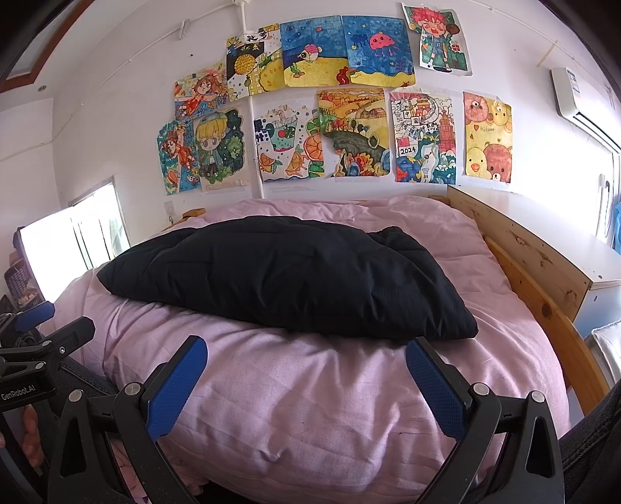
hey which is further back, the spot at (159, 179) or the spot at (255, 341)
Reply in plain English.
When the spot at (159, 179) and the spot at (255, 341) are compared by camera distance, the farther is the spot at (159, 179).
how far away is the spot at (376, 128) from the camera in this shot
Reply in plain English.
Seen from the camera, the spot at (376, 128) lies at a depth of 753 mm.
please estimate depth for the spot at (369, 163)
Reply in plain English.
The spot at (369, 163) appears at a camera distance of 829 mm.
